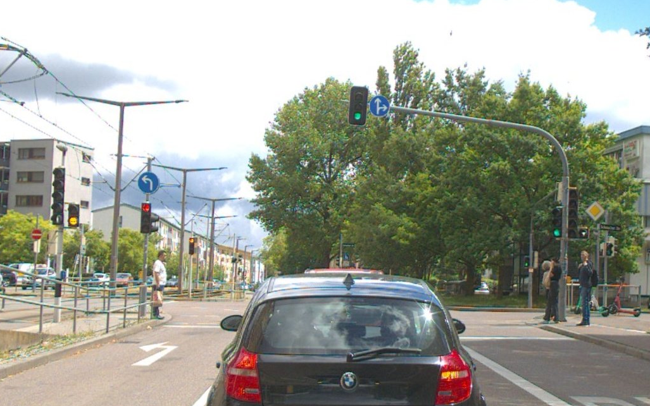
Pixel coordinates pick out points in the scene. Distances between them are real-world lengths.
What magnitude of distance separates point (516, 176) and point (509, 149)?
1.78 m

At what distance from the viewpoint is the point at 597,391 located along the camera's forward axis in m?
12.7

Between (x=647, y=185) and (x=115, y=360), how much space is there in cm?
5103

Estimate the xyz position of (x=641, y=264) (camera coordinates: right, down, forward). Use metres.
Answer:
(19.67, 3.66, 62.71)

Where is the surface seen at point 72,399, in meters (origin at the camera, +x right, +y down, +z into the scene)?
(-2.76, 2.06, 11.22)

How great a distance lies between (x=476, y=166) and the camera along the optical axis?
60.7m

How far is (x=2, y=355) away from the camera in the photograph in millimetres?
14522

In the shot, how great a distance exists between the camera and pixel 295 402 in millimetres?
5569

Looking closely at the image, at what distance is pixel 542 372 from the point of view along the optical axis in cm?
1491

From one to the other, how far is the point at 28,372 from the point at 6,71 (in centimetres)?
1657

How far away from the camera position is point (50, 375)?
44.6 feet

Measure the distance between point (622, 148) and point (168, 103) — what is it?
29.3 metres

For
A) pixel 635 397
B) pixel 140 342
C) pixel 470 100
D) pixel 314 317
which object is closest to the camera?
pixel 314 317

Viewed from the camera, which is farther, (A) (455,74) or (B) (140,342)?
(A) (455,74)

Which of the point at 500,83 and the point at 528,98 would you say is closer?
the point at 528,98

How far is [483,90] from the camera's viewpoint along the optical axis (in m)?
69.2

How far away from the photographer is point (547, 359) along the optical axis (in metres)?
17.1

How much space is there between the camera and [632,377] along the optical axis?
47.0 ft

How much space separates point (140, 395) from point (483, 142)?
154ft

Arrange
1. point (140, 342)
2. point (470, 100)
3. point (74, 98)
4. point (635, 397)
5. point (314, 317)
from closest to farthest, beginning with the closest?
point (314, 317) → point (635, 397) → point (140, 342) → point (74, 98) → point (470, 100)

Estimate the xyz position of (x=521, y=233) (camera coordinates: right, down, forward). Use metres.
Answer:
(10.46, 1.52, 54.09)

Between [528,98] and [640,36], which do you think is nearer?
[640,36]

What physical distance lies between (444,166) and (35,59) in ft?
110
